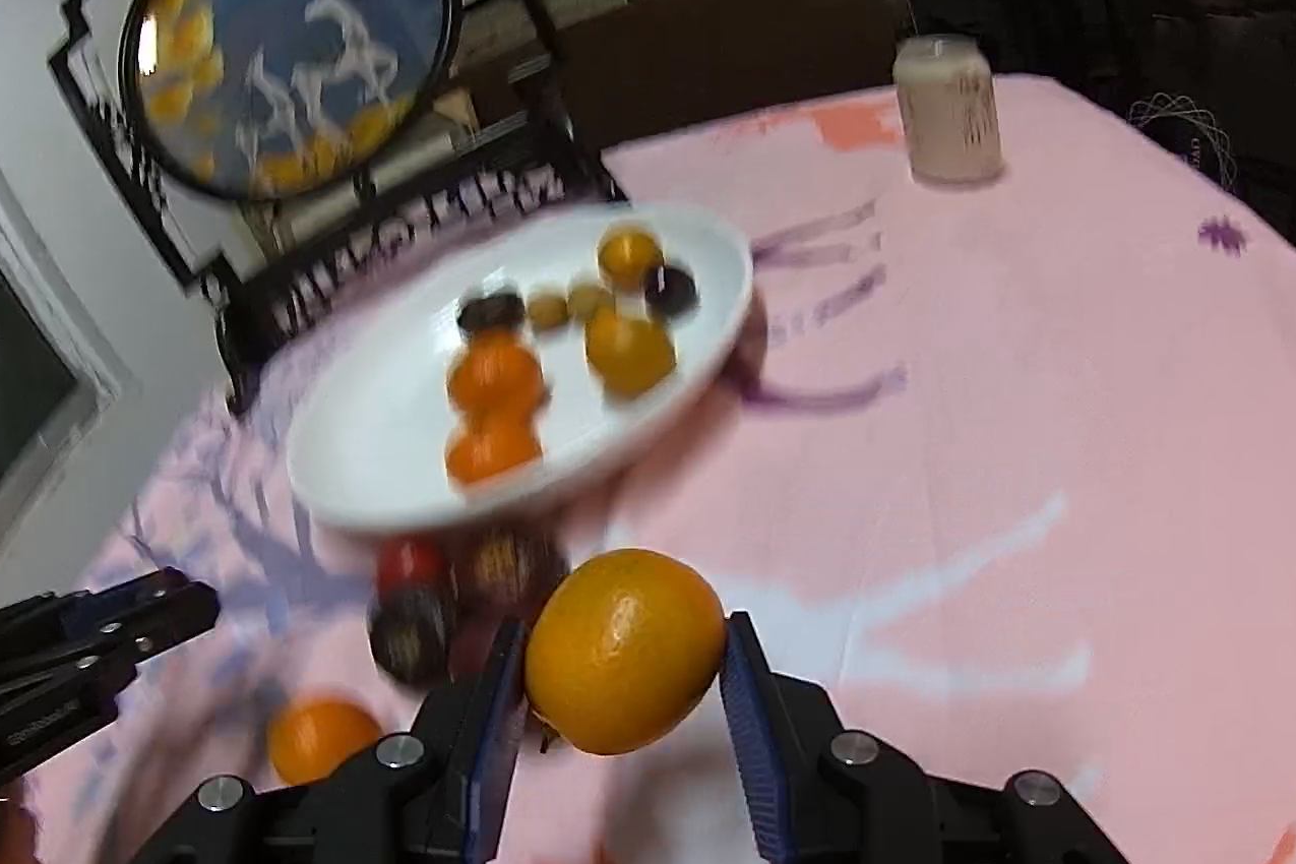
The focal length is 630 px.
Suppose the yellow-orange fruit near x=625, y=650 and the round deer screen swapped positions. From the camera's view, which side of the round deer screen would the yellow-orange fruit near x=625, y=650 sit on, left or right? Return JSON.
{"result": "left"}
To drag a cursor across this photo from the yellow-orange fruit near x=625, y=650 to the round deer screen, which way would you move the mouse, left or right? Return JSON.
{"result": "left"}
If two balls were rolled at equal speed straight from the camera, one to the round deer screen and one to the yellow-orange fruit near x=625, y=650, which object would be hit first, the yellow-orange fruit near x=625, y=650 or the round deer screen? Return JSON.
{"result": "the yellow-orange fruit"}
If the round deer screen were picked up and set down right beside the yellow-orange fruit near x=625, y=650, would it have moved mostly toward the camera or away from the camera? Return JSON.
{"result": "toward the camera"}
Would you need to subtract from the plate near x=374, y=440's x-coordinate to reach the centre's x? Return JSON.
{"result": "no"}
